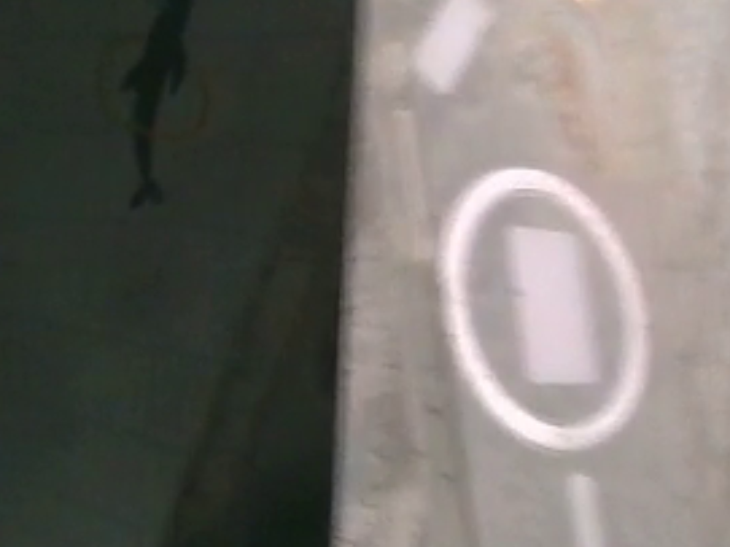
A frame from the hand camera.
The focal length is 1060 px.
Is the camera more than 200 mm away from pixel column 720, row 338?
yep
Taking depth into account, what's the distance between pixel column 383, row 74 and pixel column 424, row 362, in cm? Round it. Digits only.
6
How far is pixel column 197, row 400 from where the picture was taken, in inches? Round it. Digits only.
6
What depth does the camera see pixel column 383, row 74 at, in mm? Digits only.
201
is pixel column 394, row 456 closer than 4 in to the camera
nope
